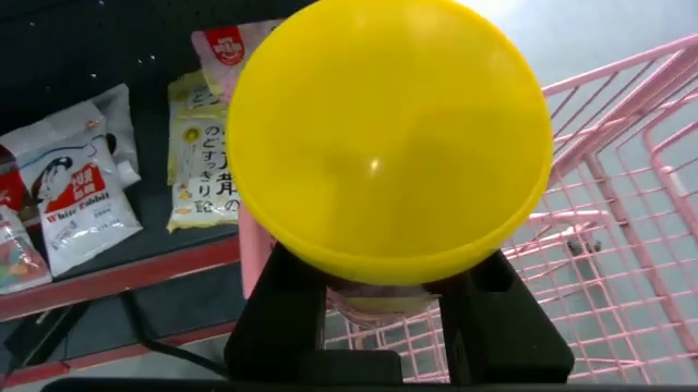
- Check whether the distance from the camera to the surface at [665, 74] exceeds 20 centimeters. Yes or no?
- yes
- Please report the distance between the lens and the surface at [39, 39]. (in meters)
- 0.49 meters
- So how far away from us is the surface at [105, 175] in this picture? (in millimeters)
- 492 millimeters
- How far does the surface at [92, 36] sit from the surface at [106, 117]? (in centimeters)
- 11 centimeters
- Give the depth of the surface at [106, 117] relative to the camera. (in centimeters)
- 54 centimeters
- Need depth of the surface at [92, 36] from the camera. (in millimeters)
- 497 millimeters
